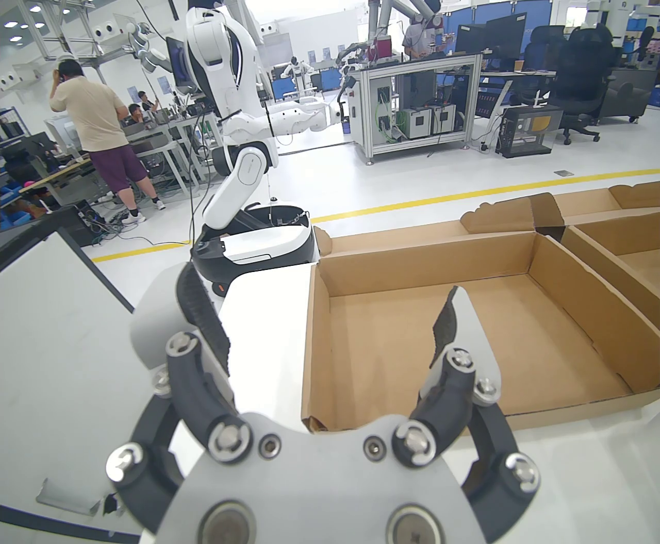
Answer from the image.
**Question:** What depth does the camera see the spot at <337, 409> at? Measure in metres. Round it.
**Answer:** It's roughly 0.26 m from the lens.

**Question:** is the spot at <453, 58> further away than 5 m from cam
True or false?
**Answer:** False

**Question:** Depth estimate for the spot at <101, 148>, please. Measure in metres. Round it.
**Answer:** The camera is 2.17 m from the spot at <101, 148>.

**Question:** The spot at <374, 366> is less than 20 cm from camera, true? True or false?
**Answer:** False

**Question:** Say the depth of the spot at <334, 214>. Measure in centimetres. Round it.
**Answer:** I'd say 211 cm.

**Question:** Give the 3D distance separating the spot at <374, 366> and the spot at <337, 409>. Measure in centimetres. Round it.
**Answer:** I'd say 6 cm.

